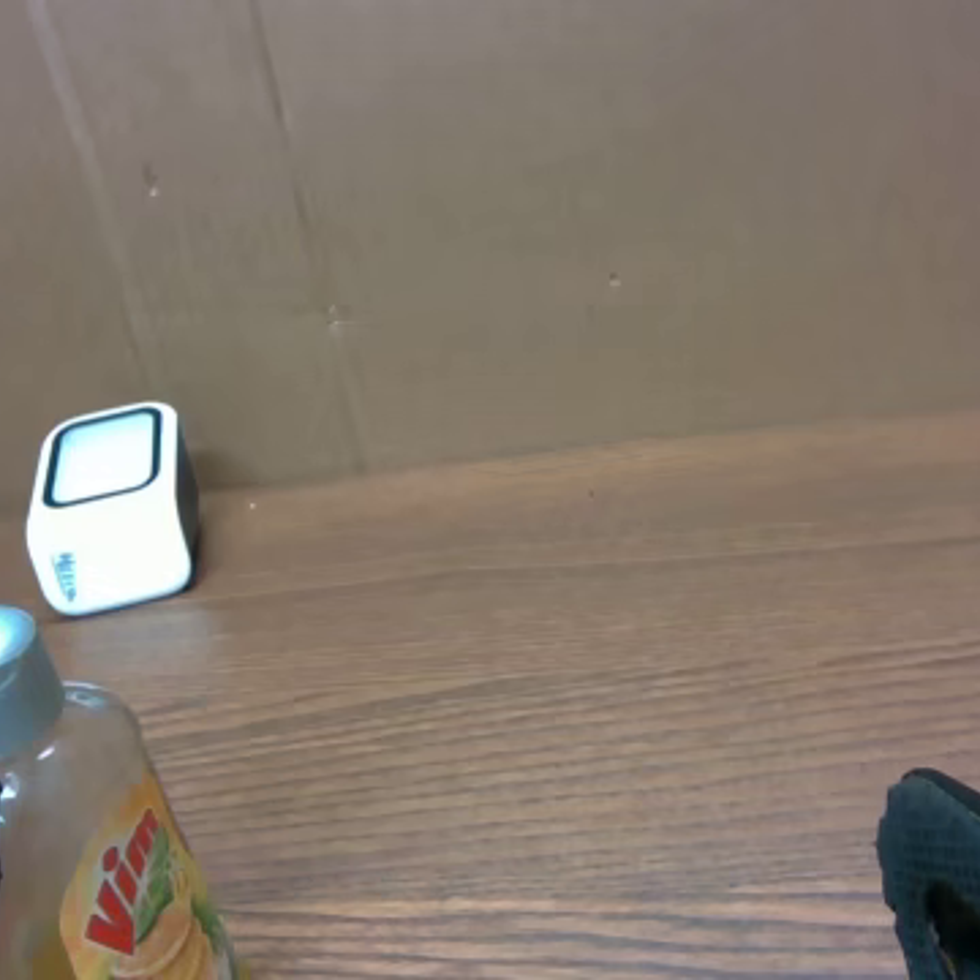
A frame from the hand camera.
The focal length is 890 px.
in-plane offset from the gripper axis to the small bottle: 85 millimeters left / 110 millimeters down.
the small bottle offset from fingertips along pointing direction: 77 millimeters.
